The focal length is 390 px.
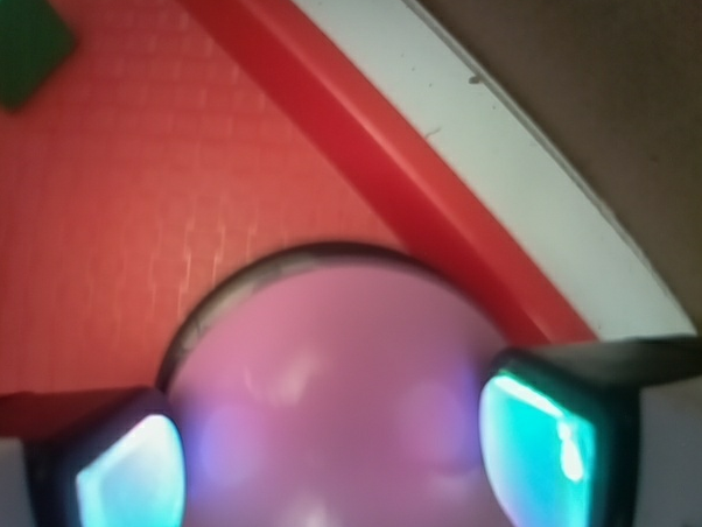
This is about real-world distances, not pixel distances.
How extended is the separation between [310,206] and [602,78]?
80 mm

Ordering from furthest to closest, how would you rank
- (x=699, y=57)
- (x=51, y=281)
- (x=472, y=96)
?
(x=472, y=96) → (x=51, y=281) → (x=699, y=57)

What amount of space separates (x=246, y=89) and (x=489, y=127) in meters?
0.071

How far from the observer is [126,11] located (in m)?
0.101

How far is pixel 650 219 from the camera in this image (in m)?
0.110

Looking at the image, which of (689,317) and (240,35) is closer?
(240,35)

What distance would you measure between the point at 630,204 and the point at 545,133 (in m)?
0.033

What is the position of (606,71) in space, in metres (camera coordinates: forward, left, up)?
(0.091, -0.062, 0.047)

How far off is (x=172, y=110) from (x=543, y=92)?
0.339 ft

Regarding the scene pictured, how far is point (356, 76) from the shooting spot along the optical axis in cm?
8.9

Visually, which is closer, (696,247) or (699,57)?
(699,57)

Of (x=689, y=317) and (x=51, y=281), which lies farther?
(x=689, y=317)

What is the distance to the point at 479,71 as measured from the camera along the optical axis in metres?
0.117

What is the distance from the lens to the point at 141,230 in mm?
97

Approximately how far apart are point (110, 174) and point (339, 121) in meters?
0.062

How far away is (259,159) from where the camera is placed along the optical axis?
4.07 inches

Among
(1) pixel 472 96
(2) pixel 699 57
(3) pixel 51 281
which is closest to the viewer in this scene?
(2) pixel 699 57

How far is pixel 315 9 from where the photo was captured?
0.111 metres

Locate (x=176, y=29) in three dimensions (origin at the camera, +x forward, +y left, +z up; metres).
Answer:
(0.103, 0.049, 0.066)

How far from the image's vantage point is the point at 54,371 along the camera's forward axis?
91mm

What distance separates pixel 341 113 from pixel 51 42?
0.264 ft

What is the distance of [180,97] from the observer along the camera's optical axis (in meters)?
0.102

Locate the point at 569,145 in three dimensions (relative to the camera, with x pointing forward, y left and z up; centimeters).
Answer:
(11.4, -6.5, 3.5)
